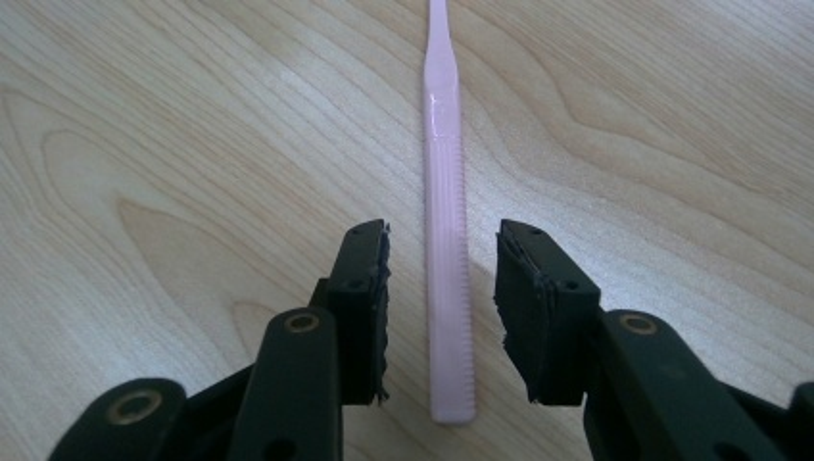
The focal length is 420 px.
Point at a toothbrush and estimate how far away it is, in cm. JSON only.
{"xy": [448, 256], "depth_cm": 13.2}
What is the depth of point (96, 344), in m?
0.136
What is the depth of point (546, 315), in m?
0.073
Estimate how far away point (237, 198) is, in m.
0.143
